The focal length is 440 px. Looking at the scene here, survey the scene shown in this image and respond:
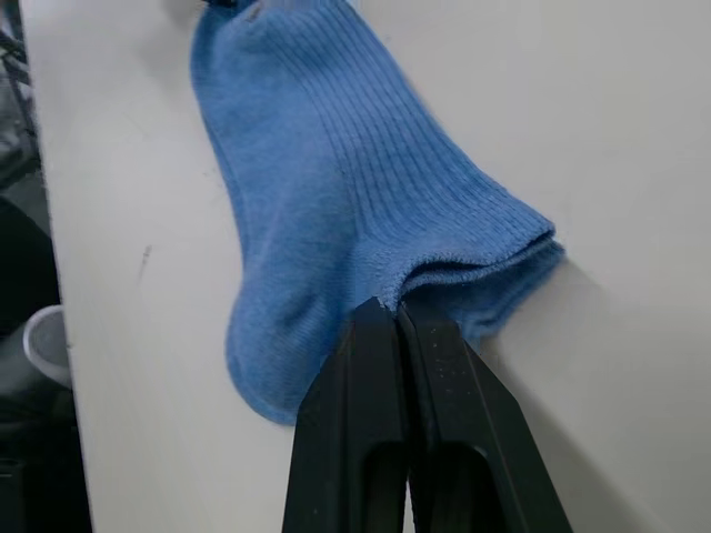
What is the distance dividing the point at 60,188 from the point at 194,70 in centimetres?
9.8

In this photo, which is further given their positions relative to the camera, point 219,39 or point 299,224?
point 219,39

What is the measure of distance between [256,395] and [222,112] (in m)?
0.124

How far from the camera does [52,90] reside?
0.275m

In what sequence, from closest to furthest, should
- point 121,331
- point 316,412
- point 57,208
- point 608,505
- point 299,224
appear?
point 316,412 < point 608,505 < point 299,224 < point 121,331 < point 57,208

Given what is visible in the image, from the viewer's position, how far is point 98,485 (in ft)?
0.476

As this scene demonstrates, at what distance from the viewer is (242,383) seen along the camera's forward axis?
0.120 meters

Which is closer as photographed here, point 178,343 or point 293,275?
point 293,275

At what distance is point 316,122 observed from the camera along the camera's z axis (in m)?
0.157

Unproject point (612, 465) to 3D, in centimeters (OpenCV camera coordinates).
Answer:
(6.1, 4.7, 10.2)

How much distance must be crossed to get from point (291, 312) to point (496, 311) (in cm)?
5.2

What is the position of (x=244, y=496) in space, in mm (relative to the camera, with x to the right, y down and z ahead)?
(-32, 68, 127)

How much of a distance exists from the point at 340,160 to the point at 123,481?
128mm

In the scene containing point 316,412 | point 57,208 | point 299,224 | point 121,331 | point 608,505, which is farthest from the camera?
point 57,208

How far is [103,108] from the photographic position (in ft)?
0.802

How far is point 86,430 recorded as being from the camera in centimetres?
15.5

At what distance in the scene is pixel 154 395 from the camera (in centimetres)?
15.3

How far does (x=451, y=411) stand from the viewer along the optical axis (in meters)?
0.061

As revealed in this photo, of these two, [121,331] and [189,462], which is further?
[121,331]

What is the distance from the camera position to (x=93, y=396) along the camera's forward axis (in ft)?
0.528

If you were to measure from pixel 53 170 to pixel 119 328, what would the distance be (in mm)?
123

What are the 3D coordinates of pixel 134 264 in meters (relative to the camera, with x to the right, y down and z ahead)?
(-0.093, 0.000, 0.182)

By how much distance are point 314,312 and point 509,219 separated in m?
0.056
